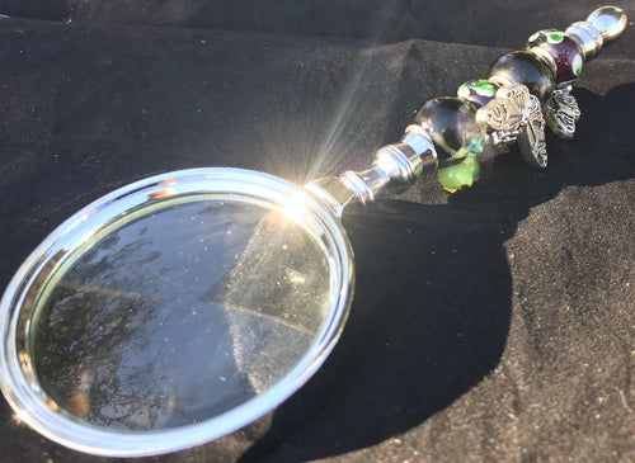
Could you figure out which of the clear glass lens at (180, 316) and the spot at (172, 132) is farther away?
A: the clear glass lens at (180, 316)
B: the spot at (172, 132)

B

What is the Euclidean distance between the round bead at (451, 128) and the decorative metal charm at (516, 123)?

0.6 in

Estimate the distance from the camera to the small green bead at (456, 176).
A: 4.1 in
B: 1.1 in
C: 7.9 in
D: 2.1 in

C

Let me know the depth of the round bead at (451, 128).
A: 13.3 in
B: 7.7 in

B

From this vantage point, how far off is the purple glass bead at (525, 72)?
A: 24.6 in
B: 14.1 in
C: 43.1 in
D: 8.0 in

D

